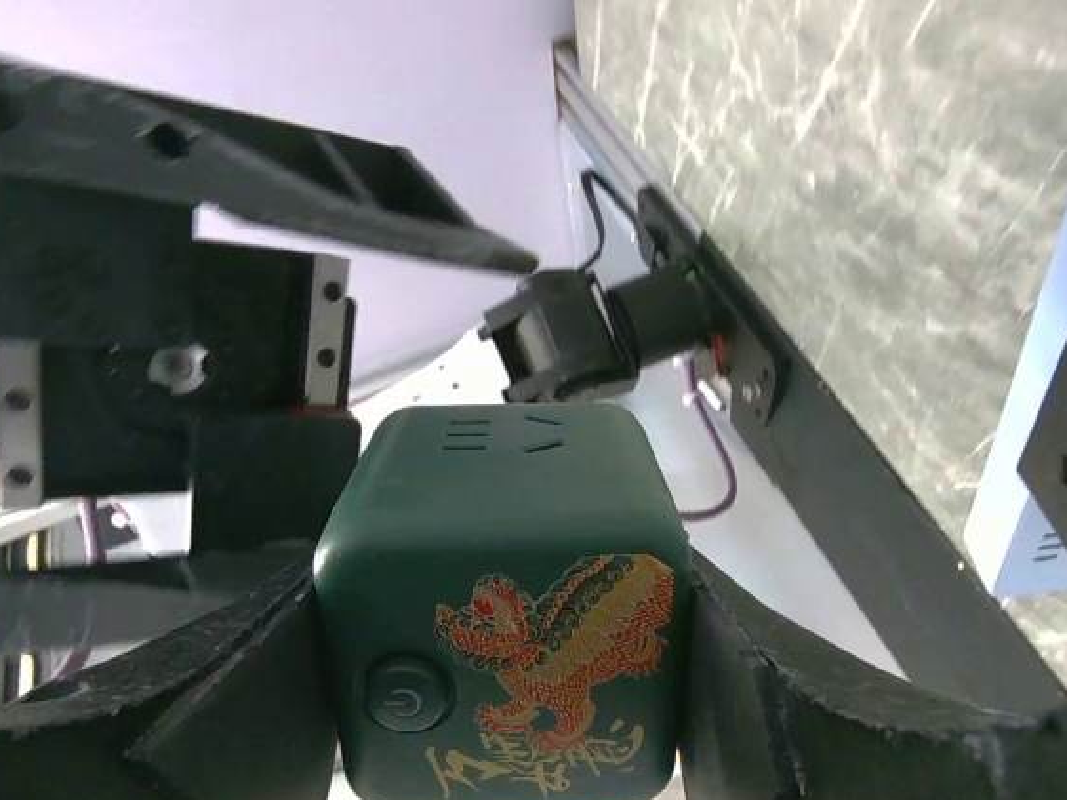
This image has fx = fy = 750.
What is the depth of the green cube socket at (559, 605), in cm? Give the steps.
Physical size ≈ 5.3 cm
Edges: (320, 611), (689, 602)
Size in the image = sqrt((689 - 320)^2 + (611 - 602)^2) = 369 px
Distance = focal length * physical size / size in the image = 750 * 5.3 / 369 = 10.8 cm
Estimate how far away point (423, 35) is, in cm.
61.3
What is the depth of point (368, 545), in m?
0.107
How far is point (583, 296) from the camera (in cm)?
48.3
